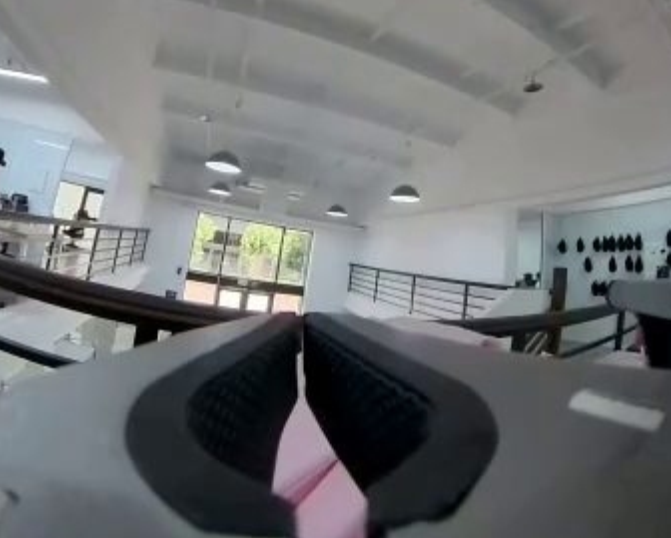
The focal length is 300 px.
> Say the depth of the point at (196, 31). (Unit: m) A rough figure will do. Return JSON.
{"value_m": 3.0}
> depth check: the point at (532, 113) vs the point at (376, 17), which is farther
Return JSON.
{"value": "point at (532, 113)"}
> distance from camera to the point at (200, 169), in m? A rough figure will do. Return JSON.
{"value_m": 6.7}
> camera to the point at (98, 115) distance pls
(Unit: m) A rough figure will do. Return JSON.
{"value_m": 2.6}
> Find the distance between the point at (92, 83) and the camera. (Unit: m) A rough figure will do. Return JSON.
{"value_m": 2.2}
> For this image, determine the depth of the point at (252, 171). (Unit: m) A rough figure will do. Return JSON.
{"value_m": 6.9}
> Tell me the distance between the point at (376, 17) and the point at (532, 113). (Unit: m) A rough figure will do. Return JSON.
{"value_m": 3.4}
